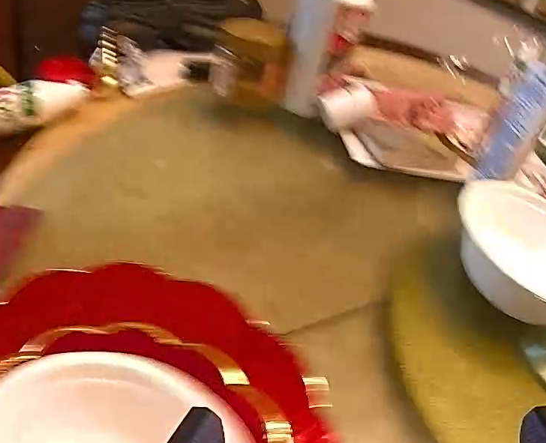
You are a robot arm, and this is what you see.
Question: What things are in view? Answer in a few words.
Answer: Table, bowls, red scalloped plates, tray, jar, blurry containers

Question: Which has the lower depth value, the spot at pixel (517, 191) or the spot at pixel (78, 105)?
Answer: the spot at pixel (517, 191)

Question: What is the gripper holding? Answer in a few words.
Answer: Nothing visible

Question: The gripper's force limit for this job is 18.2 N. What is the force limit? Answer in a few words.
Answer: 18.2 N

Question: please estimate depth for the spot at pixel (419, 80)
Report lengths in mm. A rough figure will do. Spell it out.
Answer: seven hundred fifty-five millimetres

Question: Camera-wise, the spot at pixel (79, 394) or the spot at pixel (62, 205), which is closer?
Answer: the spot at pixel (79, 394)

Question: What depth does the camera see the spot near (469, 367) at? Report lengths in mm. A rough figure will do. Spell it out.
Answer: two hundred ninety-six millimetres

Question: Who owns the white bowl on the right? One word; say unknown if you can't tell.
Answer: Unknown

